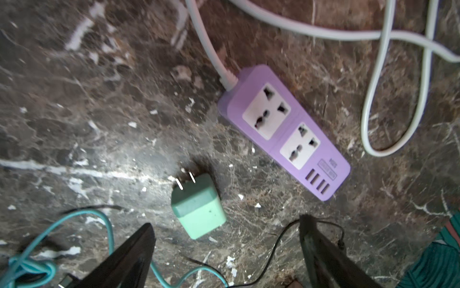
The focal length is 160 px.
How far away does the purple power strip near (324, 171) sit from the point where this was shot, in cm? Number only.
17.1
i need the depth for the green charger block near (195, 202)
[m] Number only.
0.145
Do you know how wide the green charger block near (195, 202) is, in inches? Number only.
1.6
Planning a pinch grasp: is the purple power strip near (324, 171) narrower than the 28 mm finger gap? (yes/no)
no
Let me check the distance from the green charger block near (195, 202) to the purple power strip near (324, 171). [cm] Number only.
13.7
